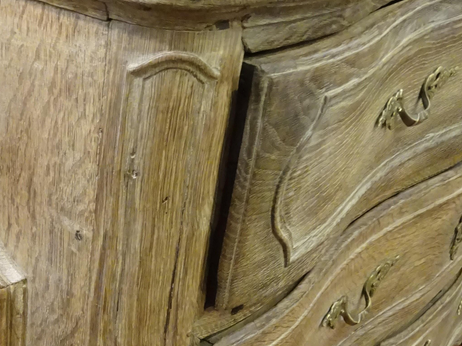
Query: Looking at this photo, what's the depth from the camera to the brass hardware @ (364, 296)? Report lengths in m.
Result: 1.59m
